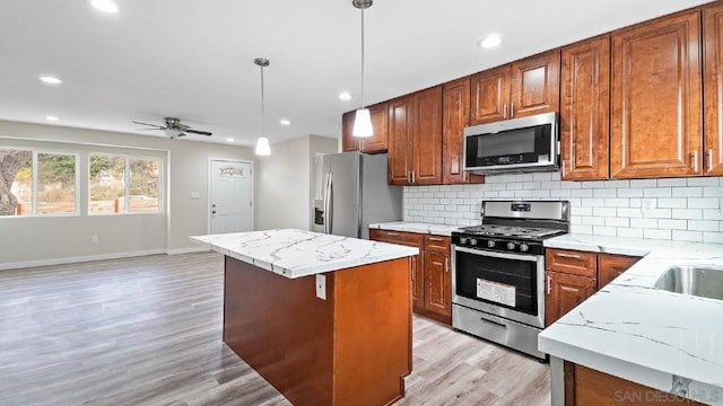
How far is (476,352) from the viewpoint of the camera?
8.76 ft

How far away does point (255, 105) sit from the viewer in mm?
4344

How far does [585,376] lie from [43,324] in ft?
14.3

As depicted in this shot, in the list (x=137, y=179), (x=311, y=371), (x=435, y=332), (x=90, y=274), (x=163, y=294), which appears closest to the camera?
(x=311, y=371)

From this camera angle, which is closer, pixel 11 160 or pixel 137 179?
pixel 11 160

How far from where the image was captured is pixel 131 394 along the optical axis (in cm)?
213

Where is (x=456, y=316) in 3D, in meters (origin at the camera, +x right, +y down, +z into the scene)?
(0.85, 1.01, 3.04)

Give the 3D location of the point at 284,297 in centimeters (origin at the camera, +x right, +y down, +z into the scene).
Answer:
(-50, 60, 218)

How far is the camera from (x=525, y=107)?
284 cm

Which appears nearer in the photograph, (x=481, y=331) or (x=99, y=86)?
(x=481, y=331)

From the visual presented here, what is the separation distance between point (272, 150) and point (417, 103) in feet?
15.2

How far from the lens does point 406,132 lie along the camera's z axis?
3.82 meters

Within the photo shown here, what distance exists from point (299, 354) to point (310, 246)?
642 mm

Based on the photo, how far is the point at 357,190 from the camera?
373 centimetres

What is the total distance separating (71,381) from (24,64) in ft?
9.00

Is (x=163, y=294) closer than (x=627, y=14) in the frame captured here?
No

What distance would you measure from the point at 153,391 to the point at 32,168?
230 inches

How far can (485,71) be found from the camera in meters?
3.11

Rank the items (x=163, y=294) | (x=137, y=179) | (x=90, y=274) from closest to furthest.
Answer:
(x=163, y=294) < (x=90, y=274) < (x=137, y=179)

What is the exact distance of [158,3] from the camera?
2.07m

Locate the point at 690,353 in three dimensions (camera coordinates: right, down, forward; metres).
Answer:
(0.67, 0.31, 0.70)

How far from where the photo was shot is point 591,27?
2348 mm

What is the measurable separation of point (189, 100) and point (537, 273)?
13.6ft
